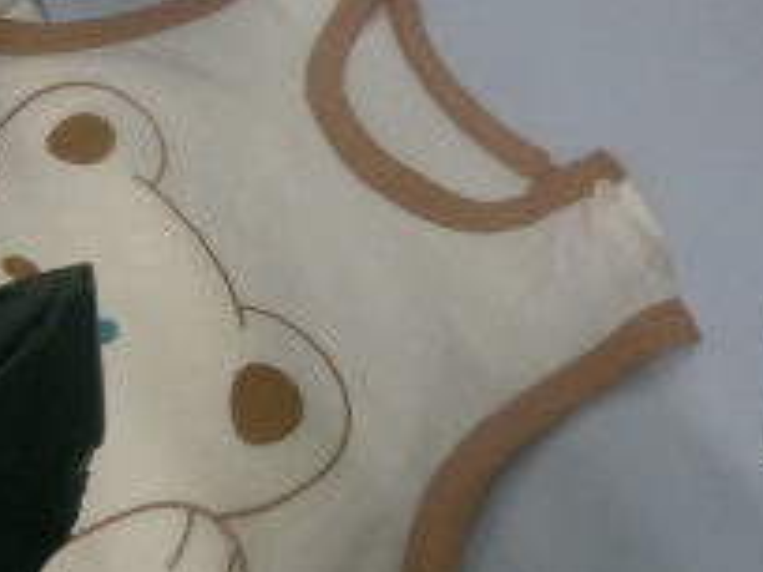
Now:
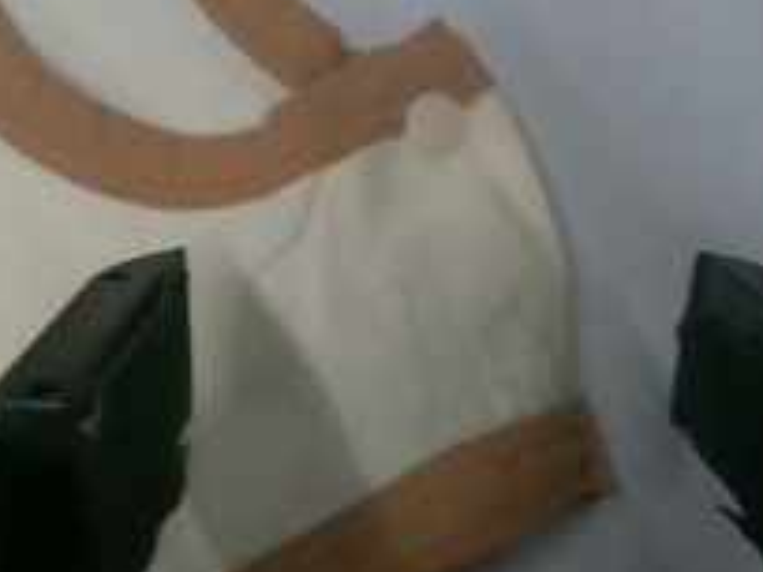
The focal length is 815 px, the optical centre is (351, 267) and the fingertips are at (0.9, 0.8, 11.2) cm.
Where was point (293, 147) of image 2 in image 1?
[543, 204]
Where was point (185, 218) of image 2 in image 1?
[494, 236]
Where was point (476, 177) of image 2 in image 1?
[624, 212]
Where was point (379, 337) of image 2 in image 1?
[598, 276]
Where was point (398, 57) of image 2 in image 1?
[585, 165]
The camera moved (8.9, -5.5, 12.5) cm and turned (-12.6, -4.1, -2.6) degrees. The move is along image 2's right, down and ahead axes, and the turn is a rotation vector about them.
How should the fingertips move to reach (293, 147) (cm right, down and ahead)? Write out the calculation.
In image 1: (543, 204)
Lens distortion: small
Corrected for the turn = (543, 204) rotated by (12.6, 4.1, 2.6) degrees = (623, 25)
Disparity in x = 623 − 293 = 330 px
Pixels from centre = 623 − 351 = 272 px
Depth = (focal length × move right − pixels from centre × move ahead) ÷ disparity = (815 × 8.9 − 272 × 12.5) ÷ 330 = (7253.5 − 3400) ÷ 330 = 3853.5 ÷ 330 = 11.7 cm
Right of the camera = (x − centre x) × depth ÷ focal length = (293 − 351) × 11.7 ÷ 815 = -0.8 cm
Down from the camera = (y − centre y) × depth ÷ focal length = (147 − 267) × 11.7 ÷ 815 = -1.7 cm
From the fingertips = (right, down, depth) − fingertips = (-0.8, -1.7, 11.7) − (0.9, 0.8, 11.2) = (-1.7, -2.5, 0.5) cm
Between the fingers? no
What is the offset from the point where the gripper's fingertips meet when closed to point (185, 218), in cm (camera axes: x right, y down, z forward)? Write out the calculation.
In image 1: (494, 236)
Lens distortion: small
Corrected for the turn = (494, 236) rotated by (12.6, 4.1, 2.6) degrees = (566, 58)
Disparity in x = 566 − 185 = 381 px
Pixels from centre = 566 − 351 = 215 px
Depth = (focal length × move right − pixels from centre × move ahead) ÷ disparity = (815 × 8.9 − 215 × 12.5) ÷ 381 = (7253.5 − 2687.5) ÷ 381 = 4566 ÷ 381 = 12.0 cm
Right of the camera = (x − centre x) × depth ÷ focal length = (185 − 351) × 12.0 ÷ 815 = -2.4 cm
Down from the camera = (y − centre y) × depth ÷ focal length = (218 − 267) × 12.0 ÷ 815 = -0.7 cm
From the fingertips = (right, down, depth) − fingertips = (-2.4, -0.7, 12.0) − (0.9, 0.8, 11.2) = (-3.3, -1.5, 0.8) cm
Between the fingers? maybe
